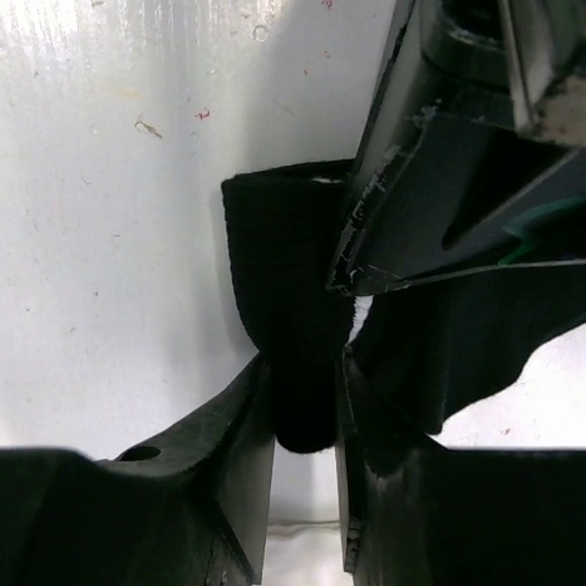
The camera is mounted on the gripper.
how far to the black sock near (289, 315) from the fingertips The black sock near (289, 315) is 2.3cm away.
